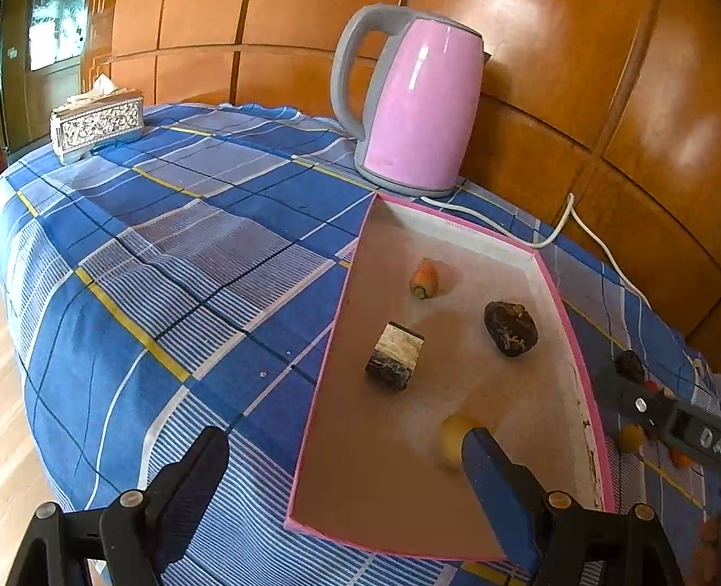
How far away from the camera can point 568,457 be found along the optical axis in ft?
0.57

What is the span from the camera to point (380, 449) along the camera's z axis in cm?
15.6

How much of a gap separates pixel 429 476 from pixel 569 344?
0.16 meters

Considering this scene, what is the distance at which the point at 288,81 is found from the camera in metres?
0.60

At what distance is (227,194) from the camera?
327 mm

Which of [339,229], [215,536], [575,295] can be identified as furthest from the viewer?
[575,295]

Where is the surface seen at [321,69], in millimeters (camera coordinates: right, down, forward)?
(-69, -449, 554)

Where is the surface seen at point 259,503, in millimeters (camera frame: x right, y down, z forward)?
(-47, 97, 128)

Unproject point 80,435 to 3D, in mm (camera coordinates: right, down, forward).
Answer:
(-194, 90, 153)

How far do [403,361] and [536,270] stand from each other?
0.22 metres

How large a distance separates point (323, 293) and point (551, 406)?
0.611 ft

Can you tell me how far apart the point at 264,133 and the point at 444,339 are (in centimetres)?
46.8

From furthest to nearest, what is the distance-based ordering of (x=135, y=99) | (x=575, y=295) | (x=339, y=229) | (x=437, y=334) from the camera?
(x=135, y=99), (x=575, y=295), (x=339, y=229), (x=437, y=334)

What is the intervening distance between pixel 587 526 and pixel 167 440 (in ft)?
0.60

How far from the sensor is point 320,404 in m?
0.17

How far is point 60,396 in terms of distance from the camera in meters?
0.16

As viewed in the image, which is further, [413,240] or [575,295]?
[575,295]

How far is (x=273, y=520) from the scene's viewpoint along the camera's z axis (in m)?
0.12

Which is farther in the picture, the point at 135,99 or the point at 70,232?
the point at 135,99

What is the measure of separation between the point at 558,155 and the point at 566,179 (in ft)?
0.14

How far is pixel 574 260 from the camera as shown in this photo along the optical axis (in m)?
0.42

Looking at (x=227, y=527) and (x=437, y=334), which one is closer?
(x=227, y=527)

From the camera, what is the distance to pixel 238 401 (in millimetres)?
158
